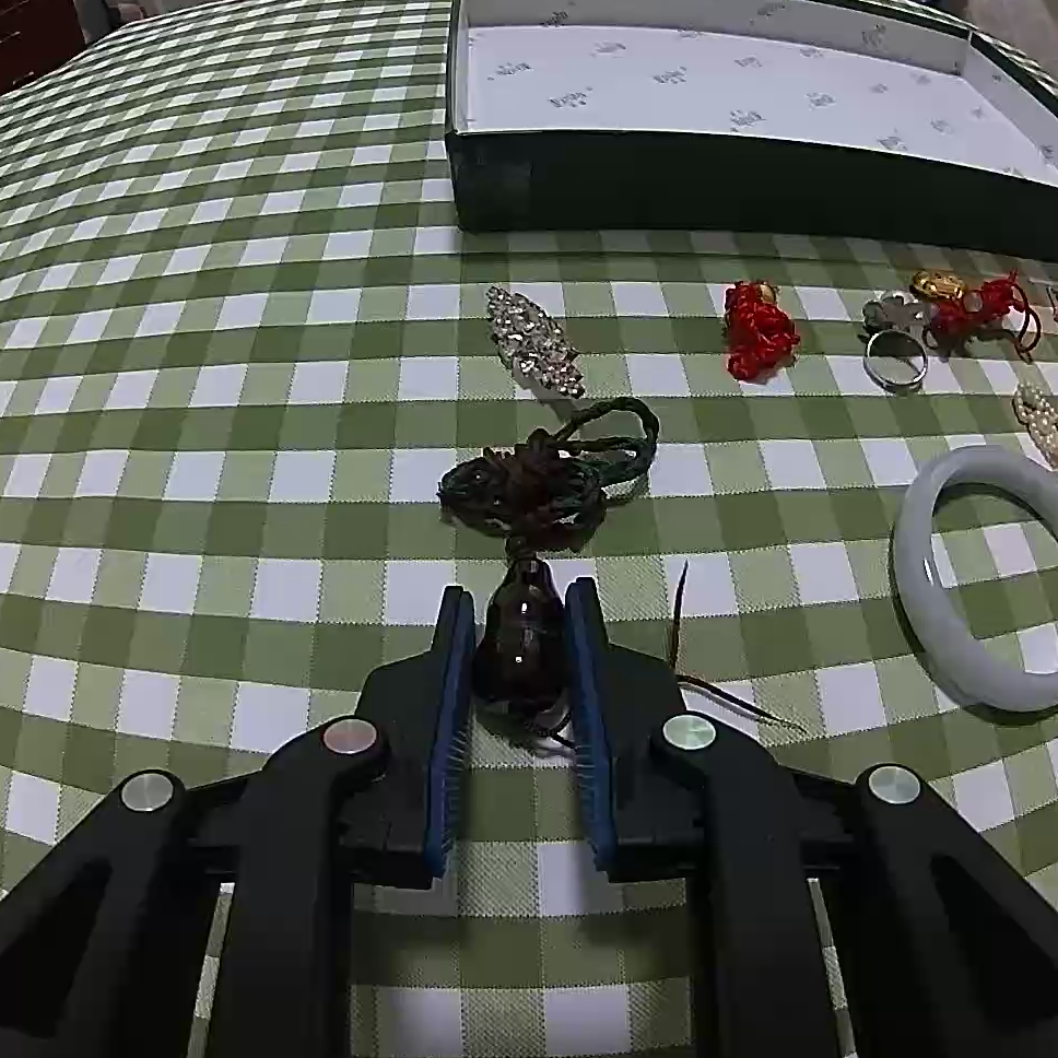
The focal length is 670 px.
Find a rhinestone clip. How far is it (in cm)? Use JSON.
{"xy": [535, 340], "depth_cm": 16.4}
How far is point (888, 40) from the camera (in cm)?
31.9
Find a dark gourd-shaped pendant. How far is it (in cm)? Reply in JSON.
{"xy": [521, 649], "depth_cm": 11.2}
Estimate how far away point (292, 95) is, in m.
0.28
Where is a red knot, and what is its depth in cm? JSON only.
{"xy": [759, 332], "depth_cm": 16.6}
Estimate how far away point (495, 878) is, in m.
0.10
